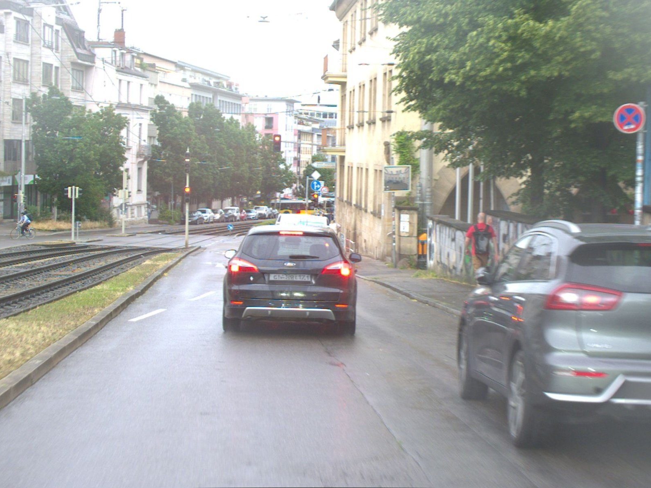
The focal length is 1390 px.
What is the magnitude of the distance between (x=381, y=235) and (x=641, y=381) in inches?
2020

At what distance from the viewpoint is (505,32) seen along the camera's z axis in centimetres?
2354

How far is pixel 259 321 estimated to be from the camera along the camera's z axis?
18.4 metres

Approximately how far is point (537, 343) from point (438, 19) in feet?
53.2

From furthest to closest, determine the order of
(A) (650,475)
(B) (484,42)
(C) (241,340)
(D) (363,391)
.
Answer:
(B) (484,42) > (C) (241,340) > (D) (363,391) > (A) (650,475)

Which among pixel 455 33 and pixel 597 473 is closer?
pixel 597 473

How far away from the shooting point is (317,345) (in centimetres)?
1735

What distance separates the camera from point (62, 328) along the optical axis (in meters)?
16.8

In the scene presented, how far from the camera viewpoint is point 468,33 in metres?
24.3

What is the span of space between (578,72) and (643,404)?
1488cm

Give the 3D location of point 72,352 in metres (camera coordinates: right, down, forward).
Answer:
(-2.62, 1.11, 14.40)

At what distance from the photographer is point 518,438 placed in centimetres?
940

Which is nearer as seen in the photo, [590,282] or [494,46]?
[590,282]

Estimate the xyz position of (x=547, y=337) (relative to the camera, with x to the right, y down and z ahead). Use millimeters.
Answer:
(1428, 597, 8987)

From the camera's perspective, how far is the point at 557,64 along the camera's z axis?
2398 centimetres

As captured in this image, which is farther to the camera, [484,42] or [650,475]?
[484,42]

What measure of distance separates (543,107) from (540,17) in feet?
8.73

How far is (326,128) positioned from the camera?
7868 centimetres

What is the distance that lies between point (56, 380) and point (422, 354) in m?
5.01

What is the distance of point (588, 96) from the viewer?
2453 cm

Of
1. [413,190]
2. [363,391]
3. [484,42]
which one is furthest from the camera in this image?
[413,190]

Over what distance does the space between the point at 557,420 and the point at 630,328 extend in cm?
73

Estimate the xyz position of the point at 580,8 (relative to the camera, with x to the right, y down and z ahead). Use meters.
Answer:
(4.53, -4.16, 24.85)
